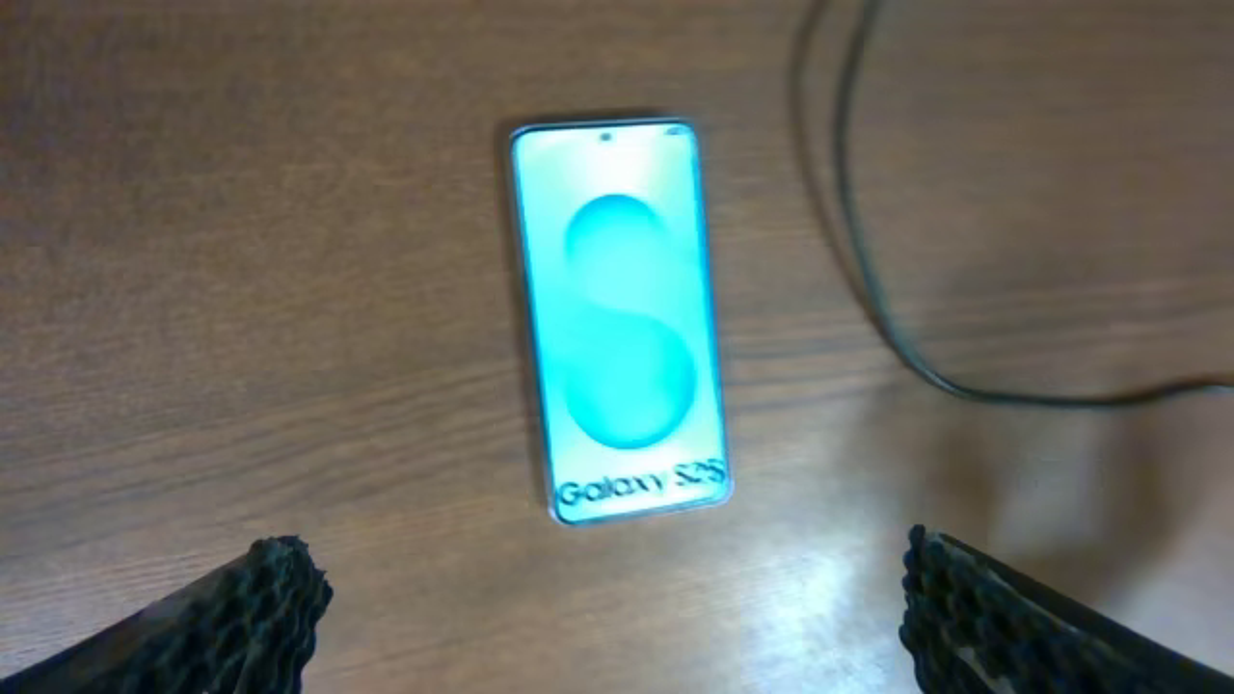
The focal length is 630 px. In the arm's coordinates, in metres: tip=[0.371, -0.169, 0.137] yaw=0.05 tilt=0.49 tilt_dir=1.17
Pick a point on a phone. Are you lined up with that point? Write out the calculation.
Phone: at (606, 174)
Spot straight below the gripper: (530, 429)
Offset right in the image ≈ 0.027 m
Offset up in the image ≈ 0.094 m
Image right, in the arm's axes = (cos(yaw), sin(yaw)) = (cos(0.05), sin(0.05)) = (0.999, 0.050)
Image up, in the arm's axes = (-sin(yaw), cos(yaw)) = (-0.050, 0.999)
Move = offset right × image right + offset up × image up = 0.027 × (0.999, 0.050) + 0.094 × (-0.050, 0.999) = (0.022, 0.095) m
New position = tip + move = (0.371, -0.169) + (0.022, 0.095) = (0.393, -0.074) m
Distance to move = √(0.022² + 0.095²) = 0.098 m
Lined up (within 0.02 m)? 0.098 ≥ 0.02, so no
